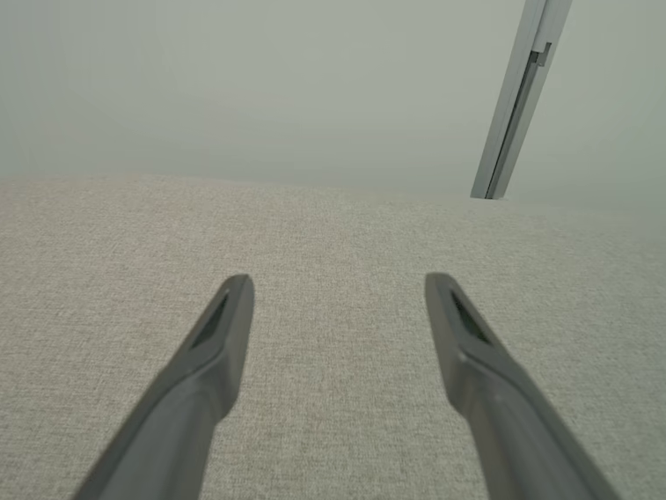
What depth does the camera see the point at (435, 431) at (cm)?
Somewhere near 20.4 centimeters.
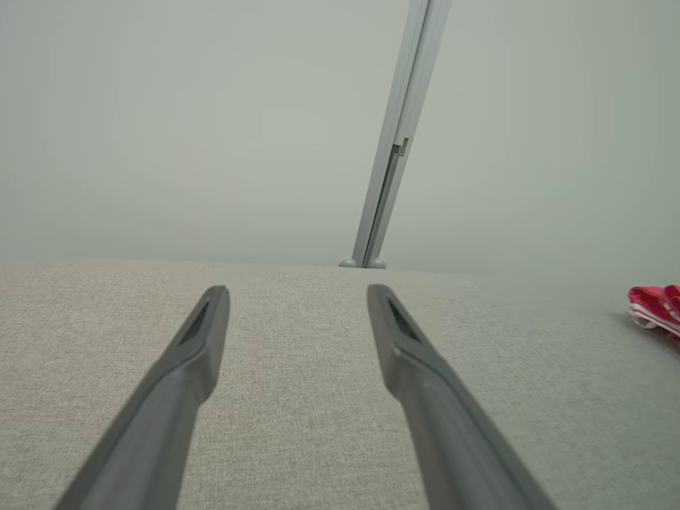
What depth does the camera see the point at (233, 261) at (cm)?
Somewhere near 71.5 centimeters.
